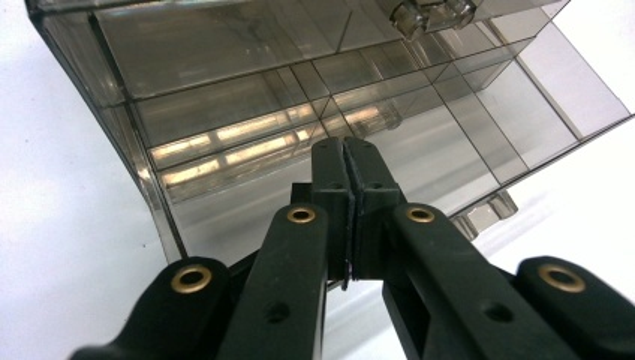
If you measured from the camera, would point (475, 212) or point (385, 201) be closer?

point (385, 201)

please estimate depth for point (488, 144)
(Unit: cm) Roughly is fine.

22 cm

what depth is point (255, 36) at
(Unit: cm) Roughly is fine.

10 cm

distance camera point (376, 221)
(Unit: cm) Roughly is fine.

9 cm

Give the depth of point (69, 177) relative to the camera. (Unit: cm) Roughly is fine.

16 cm

